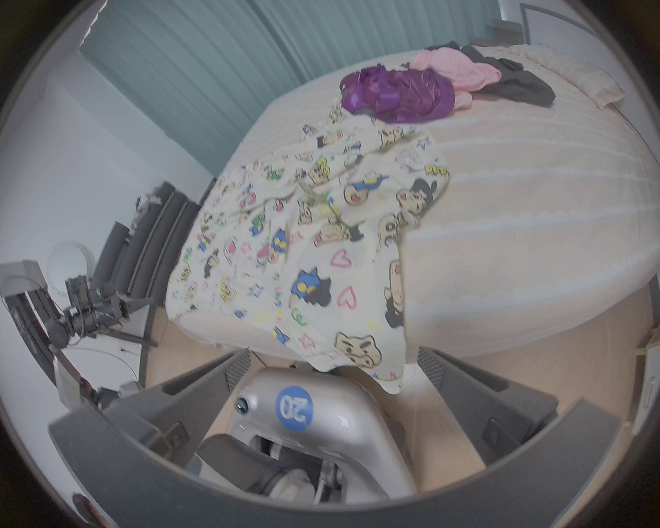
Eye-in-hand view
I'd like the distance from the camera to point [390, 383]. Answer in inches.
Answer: 6.5 in
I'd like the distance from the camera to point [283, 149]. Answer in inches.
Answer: 14.6 in
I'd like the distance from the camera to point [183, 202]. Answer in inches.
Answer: 61.6 in
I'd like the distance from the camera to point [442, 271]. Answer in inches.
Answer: 6.0 in
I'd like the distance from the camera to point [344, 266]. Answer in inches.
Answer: 7.3 in
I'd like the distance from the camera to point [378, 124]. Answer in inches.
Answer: 10.0 in
